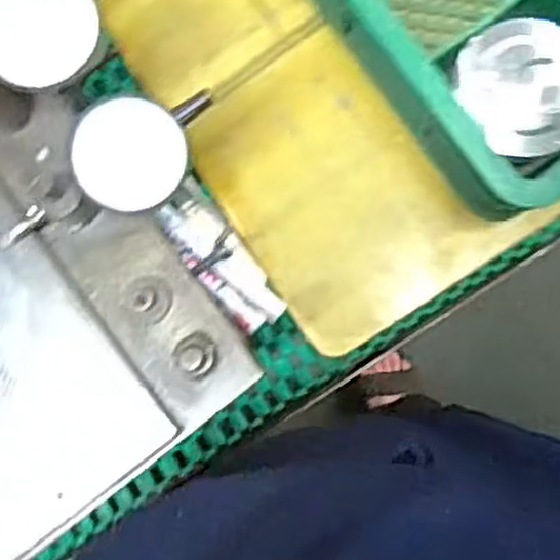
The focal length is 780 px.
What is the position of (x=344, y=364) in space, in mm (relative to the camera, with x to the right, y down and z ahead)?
(43, 56, 522)

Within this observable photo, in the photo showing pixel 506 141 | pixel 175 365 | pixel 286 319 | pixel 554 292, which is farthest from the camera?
pixel 554 292

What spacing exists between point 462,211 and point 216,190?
0.166 m

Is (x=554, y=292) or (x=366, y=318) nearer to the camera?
(x=366, y=318)

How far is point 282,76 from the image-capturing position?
1.742ft

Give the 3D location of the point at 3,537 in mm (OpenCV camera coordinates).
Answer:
(-131, 122, 384)

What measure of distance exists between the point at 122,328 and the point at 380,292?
194mm

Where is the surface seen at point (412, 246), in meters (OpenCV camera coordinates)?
(0.089, -0.023, 0.517)

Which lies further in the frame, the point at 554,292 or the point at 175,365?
the point at 554,292

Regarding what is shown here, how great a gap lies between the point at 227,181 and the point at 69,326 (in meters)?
0.183

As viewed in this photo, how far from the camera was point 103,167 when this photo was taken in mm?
353

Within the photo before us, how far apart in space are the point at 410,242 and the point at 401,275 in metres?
0.023

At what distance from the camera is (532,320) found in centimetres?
138.1

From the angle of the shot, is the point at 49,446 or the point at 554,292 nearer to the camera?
the point at 49,446

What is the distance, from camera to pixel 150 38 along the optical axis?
0.540 meters

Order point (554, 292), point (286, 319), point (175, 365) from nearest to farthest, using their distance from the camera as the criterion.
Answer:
point (175, 365), point (286, 319), point (554, 292)

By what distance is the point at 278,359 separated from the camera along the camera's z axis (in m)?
0.525

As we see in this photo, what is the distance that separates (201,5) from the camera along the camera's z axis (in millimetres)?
539

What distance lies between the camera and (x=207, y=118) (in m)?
0.530

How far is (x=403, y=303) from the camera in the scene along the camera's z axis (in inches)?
20.33

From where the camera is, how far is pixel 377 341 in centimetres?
51.8

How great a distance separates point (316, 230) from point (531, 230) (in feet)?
0.470

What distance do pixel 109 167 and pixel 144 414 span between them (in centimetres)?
12.0
